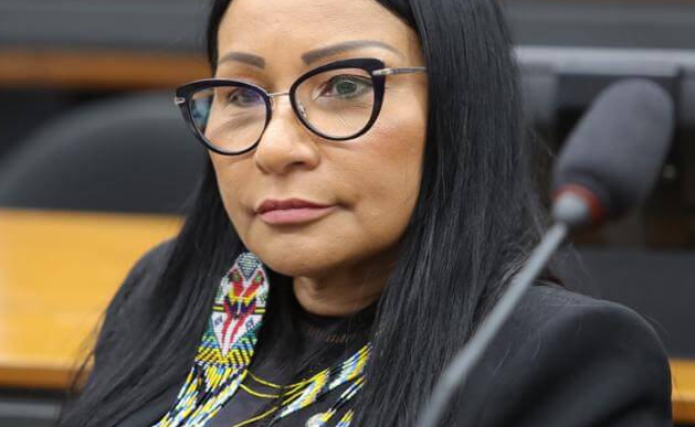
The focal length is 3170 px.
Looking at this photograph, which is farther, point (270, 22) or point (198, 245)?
point (198, 245)

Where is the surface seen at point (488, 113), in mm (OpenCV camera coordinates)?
(111, -79, 2495)

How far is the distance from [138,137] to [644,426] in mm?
2833

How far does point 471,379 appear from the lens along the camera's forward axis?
2336mm

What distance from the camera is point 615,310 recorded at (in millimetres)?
2310

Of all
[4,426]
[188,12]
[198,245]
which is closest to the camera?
[198,245]

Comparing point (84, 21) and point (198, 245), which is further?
point (84, 21)

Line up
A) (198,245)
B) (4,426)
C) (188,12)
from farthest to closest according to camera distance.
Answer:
(188,12) > (4,426) > (198,245)

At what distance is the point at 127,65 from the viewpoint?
738 centimetres

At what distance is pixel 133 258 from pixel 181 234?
58.8 inches

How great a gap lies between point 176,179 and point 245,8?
2450 millimetres

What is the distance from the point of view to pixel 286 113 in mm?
2486

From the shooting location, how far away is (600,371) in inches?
89.3

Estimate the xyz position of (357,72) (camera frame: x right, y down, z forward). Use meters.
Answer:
(0.01, -0.11, 2.44)

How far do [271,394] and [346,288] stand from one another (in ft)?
0.36

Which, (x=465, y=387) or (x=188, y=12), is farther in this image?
(x=188, y=12)

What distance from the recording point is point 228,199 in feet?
8.57

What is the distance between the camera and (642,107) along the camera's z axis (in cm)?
269

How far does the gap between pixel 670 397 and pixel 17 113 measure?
19.2 feet

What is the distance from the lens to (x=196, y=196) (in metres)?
2.96

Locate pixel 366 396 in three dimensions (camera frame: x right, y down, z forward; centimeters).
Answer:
(1, 14, 240)

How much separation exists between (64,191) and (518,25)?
180cm

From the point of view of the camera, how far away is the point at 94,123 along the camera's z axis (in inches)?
200
